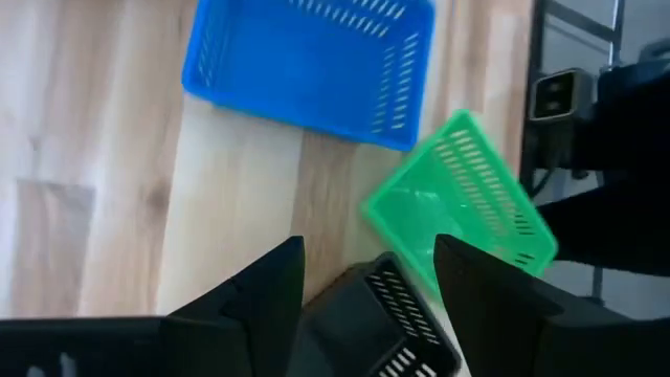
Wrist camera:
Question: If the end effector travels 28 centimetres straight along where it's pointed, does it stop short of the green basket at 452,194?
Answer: no

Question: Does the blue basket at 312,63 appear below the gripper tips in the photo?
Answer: No.

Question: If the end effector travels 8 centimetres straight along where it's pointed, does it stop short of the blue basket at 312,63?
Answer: yes

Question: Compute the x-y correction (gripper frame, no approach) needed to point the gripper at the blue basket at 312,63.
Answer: Aligning the claw with the blue basket at 312,63 in the end effector's frame takes 3.1 centimetres left and 6.0 centimetres up.

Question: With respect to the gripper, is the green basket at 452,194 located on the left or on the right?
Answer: That's right.

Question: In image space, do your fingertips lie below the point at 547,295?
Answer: No.

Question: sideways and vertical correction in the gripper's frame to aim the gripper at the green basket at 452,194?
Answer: It's 9.6 centimetres right and 5.5 centimetres down in the gripper's frame.

